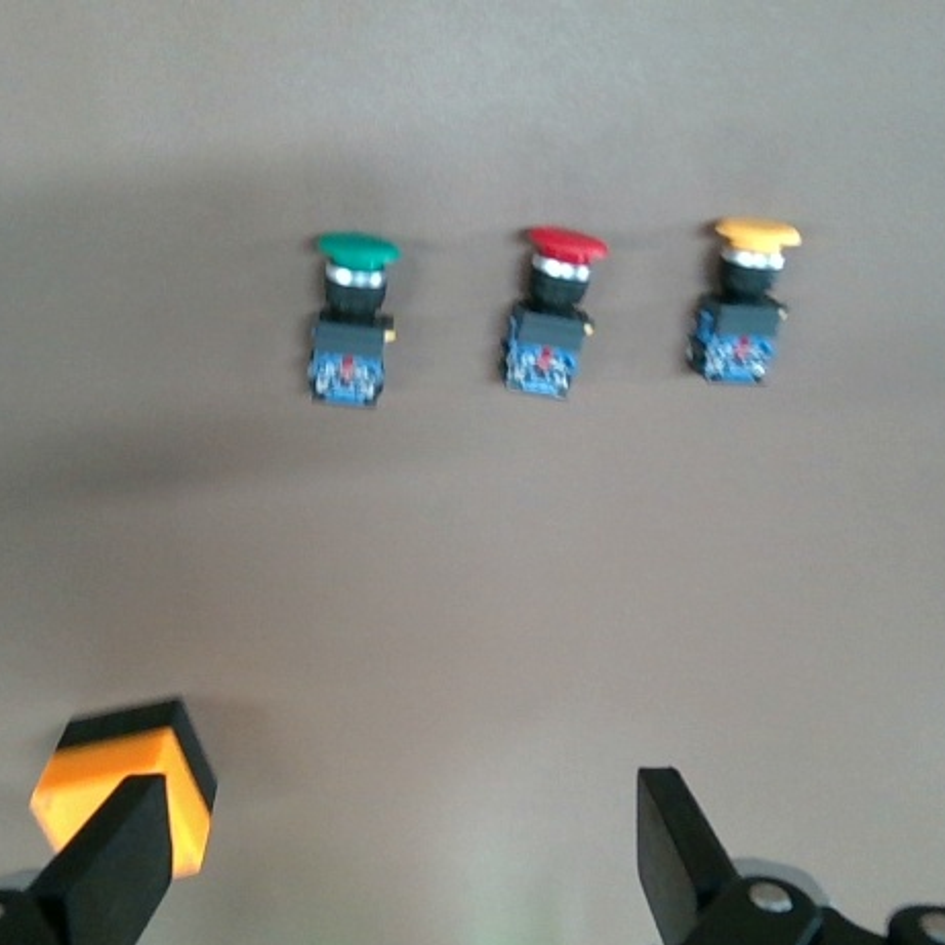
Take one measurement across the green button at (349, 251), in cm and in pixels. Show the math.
True size ~ 3.4 cm
Edges: (322, 251), (398, 251)
Size in pixels = 398 - 322 = 76 px
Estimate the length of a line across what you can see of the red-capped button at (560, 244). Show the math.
True size ~ 3.7 cm
Edges: (530, 238), (608, 254)
Size in pixels = sqrt((608 - 530)**2 + (254 - 238)**2) = 80 px
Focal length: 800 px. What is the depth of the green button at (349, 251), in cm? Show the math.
Depth = focal length * true size / size in pixels = 800 * 3.4 / 76 = 35.8 cm
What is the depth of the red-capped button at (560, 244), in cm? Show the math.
Depth = focal length * true size / size in pixels = 800 * 3.7 / 80 = 37.0 cm
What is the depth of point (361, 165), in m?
0.369
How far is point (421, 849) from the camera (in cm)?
55.8
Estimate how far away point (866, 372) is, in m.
0.441
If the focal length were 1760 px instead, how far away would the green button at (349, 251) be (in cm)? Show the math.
Depth = focal length * true size / size in pixels = 1760 * 3.4 / 76 = 78.7 cm
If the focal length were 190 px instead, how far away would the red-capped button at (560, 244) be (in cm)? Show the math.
Depth = focal length * true size / size in pixels = 190 * 3.7 / 80 = 8.8 cm
